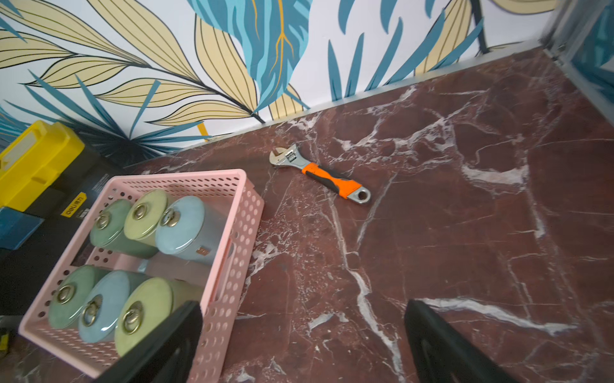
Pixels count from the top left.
The gap from the gripper tips to the yellow-green canister near (158, 297) is around 0.25 m.
The remaining forward travel before the fingers are even with the pale green tea canister near (145, 213) is 0.21 m.
The horizontal offset in the image from the tool tip to the pale green tea canister near (145, 213) is 0.24 m to the left.
